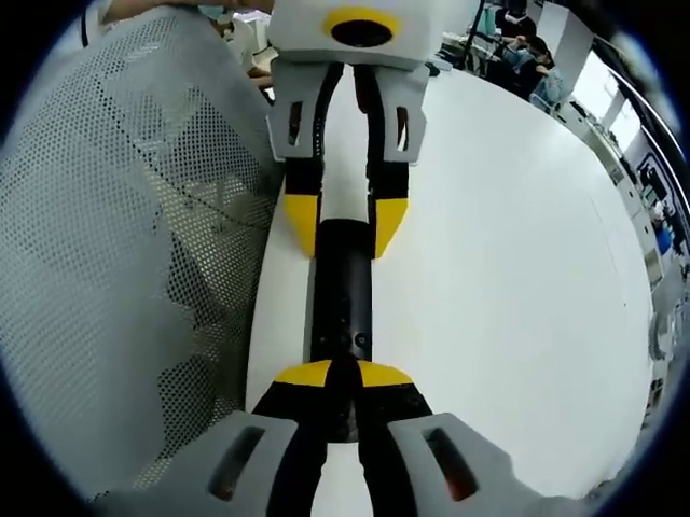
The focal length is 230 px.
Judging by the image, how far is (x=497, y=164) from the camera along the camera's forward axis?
0.234 meters

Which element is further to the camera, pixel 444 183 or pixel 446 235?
pixel 444 183

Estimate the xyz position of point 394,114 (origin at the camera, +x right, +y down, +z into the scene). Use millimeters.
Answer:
(29, -82, 108)

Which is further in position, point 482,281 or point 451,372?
point 482,281

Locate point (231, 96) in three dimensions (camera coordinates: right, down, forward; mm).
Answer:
(-99, -144, 144)

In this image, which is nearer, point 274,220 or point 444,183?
point 274,220

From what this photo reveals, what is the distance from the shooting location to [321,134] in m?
0.121

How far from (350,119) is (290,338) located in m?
0.255

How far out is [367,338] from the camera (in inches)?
5.24

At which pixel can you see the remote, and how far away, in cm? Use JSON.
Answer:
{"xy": [341, 291], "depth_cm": 14.1}

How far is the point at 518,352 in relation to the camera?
13.9cm

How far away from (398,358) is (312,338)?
0.059 m

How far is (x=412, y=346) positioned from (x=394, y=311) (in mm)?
28

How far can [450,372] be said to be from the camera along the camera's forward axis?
135 mm

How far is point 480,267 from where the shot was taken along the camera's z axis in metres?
0.170

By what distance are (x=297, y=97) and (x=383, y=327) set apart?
153mm

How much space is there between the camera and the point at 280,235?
17.1 centimetres

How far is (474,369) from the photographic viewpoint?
0.443ft
